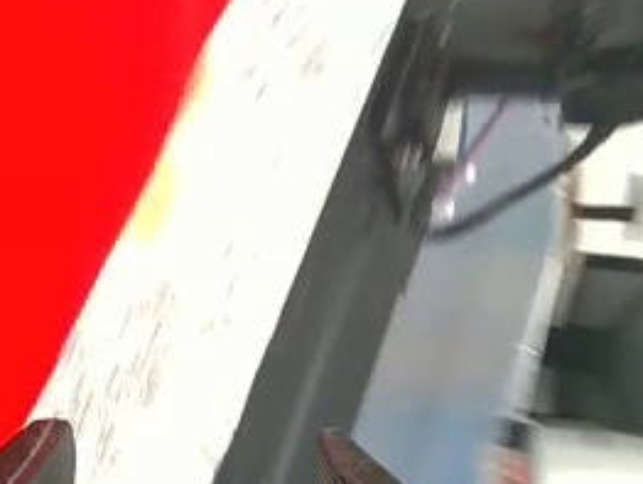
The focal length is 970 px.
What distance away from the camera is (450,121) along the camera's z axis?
56.2 cm

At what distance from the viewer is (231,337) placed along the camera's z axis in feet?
1.133

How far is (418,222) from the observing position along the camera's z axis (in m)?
0.548

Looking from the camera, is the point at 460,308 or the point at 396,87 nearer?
the point at 396,87

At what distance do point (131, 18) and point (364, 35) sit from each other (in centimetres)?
19.4

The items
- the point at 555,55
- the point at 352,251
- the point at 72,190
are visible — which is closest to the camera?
the point at 72,190

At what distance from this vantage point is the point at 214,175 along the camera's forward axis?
0.323 meters

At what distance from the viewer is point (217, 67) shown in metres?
0.316

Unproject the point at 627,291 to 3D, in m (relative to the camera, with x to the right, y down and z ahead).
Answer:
(0.670, 0.113, 2.230)

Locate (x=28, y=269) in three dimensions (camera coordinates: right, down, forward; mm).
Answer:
(-73, 6, 233)

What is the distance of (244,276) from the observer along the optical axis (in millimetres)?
352

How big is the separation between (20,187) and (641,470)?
2.108 m

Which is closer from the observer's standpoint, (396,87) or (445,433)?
(396,87)

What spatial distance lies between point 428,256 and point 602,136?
0.123 m

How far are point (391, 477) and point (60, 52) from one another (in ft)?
0.517

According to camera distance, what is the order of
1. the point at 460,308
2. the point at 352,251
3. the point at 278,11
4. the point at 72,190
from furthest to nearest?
the point at 460,308, the point at 352,251, the point at 278,11, the point at 72,190

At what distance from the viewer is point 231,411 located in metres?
0.351

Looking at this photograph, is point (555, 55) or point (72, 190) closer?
point (72, 190)

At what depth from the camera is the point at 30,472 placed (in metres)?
0.112

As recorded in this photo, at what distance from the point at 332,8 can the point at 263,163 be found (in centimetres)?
8.4

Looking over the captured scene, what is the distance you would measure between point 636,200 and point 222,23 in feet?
7.580

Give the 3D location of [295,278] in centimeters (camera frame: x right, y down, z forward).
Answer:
(-1.1, 1.5, 39.5)

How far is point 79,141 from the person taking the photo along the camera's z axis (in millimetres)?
247
